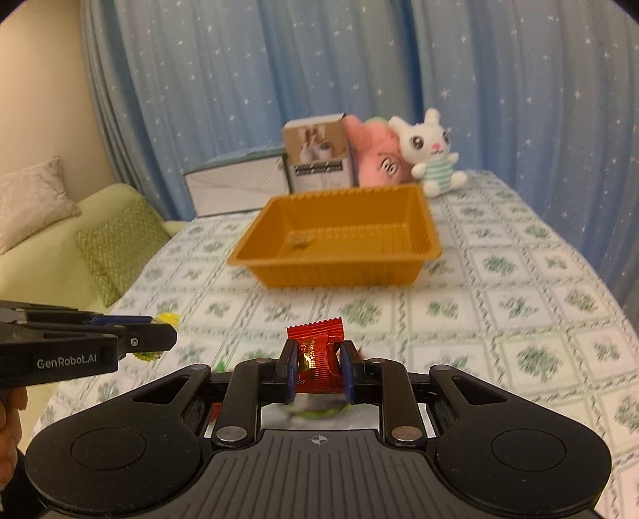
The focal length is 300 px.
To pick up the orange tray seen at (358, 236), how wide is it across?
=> 0.272 m.
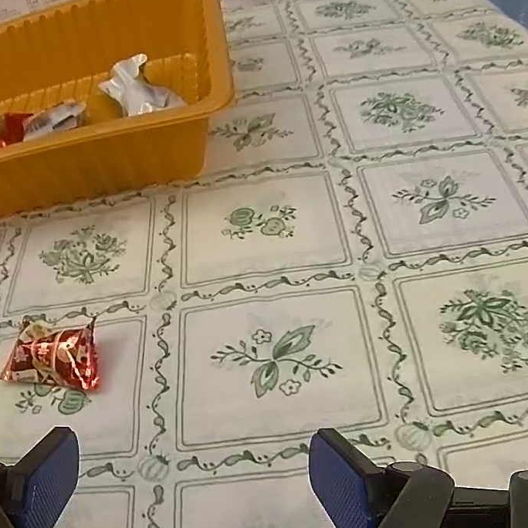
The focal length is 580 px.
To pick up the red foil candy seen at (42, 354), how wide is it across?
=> 0.026 m.
